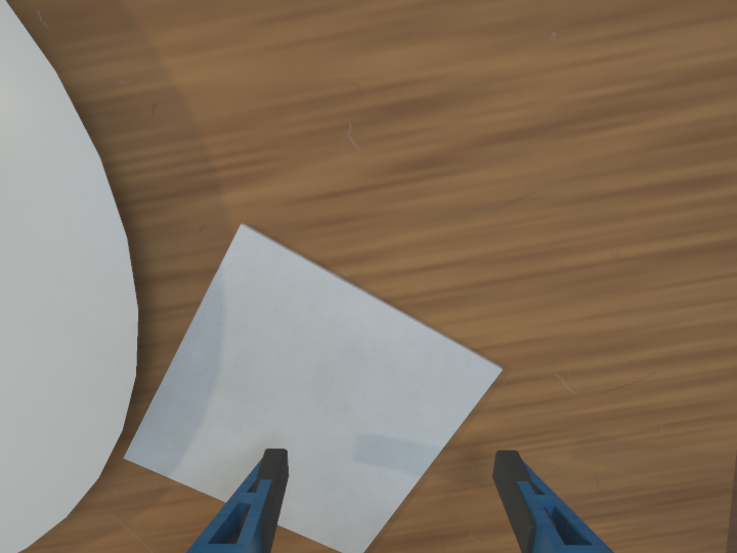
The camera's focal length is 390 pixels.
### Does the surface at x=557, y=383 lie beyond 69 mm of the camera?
Yep.

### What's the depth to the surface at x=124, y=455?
Approximately 152 mm.

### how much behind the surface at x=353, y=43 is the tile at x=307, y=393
Approximately 29 mm.

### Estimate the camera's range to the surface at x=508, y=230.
Approximately 129 mm.

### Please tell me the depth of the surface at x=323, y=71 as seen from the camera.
Approximately 115 mm.

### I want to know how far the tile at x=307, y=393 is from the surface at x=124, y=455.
Approximately 78 mm.

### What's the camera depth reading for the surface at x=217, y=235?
Approximately 128 mm.

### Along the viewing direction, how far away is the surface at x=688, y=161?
Approximately 124 mm.

